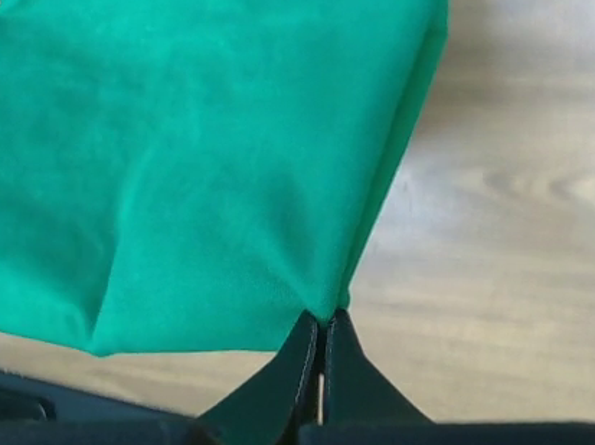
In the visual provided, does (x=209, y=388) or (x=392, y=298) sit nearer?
(x=392, y=298)

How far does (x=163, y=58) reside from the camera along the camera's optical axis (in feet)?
0.97

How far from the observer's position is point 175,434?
0.04m

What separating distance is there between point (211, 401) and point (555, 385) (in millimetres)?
225

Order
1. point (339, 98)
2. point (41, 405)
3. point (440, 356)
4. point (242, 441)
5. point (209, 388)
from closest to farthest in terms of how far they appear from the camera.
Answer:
point (242, 441)
point (339, 98)
point (440, 356)
point (209, 388)
point (41, 405)

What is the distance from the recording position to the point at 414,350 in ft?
1.03

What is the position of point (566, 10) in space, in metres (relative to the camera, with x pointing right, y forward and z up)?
(0.115, 0.236, 0.091)

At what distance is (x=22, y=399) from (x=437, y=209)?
371 mm

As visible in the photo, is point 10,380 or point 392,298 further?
point 10,380

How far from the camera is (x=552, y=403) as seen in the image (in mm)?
291

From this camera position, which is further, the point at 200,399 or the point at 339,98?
the point at 200,399

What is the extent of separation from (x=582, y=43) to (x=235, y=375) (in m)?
0.28

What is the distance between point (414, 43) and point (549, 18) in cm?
6.1

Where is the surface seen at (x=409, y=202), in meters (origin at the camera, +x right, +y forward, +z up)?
(0.058, 0.290, 0.010)

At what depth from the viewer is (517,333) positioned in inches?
11.30

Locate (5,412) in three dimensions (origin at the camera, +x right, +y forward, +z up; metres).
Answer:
(-0.239, 0.476, -0.156)

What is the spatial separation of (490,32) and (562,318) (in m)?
0.14

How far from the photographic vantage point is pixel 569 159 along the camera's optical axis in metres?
0.25

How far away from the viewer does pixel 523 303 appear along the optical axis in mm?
281

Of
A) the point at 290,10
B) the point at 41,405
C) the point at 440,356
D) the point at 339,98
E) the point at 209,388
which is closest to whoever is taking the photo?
the point at 339,98

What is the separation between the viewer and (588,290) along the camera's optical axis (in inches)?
10.46

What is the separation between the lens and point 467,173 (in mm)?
273

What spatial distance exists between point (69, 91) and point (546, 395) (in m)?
0.30
